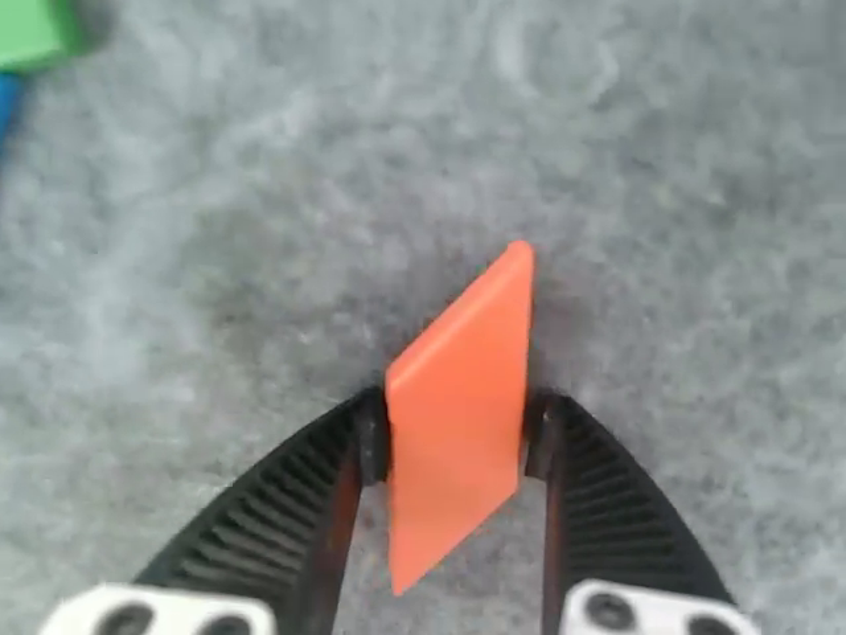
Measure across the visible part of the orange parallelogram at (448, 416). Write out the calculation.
Actual size ~ 2.6 cm
Edge pixels: (388, 412), (522, 421)
Size in pixels = sqrt((522 - 388)**2 + (421 - 412)**2) = 134 px
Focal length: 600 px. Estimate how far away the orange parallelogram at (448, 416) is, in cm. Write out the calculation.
Distance = focal length * actual size / size in pixels = 600 * 2.6 / 134 = 11.6 cm
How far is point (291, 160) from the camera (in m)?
0.103
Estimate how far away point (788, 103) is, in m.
0.107
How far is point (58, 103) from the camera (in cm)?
9.8
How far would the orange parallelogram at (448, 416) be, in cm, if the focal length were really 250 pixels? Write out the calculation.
Distance = focal length * actual size / size in pixels = 250 * 2.6 / 134 = 4.9 cm
